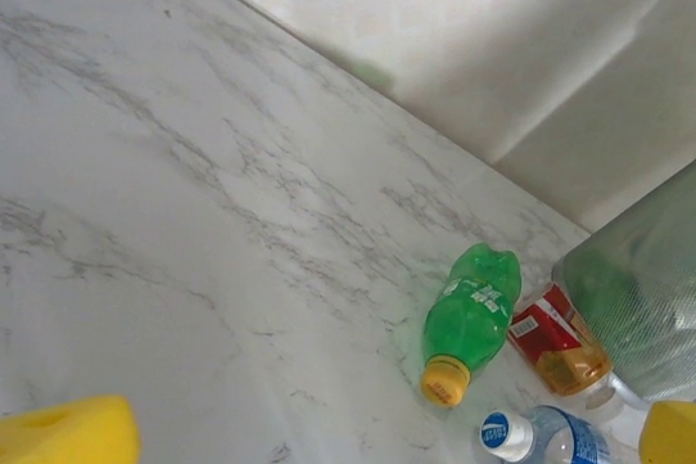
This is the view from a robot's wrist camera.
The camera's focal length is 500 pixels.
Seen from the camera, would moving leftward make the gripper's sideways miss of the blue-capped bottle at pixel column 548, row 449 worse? Yes
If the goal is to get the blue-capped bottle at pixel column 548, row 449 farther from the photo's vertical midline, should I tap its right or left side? Left
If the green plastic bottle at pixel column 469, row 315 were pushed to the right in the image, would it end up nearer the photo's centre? No
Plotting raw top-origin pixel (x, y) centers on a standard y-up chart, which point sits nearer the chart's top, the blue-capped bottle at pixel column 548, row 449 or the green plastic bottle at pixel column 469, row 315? The blue-capped bottle
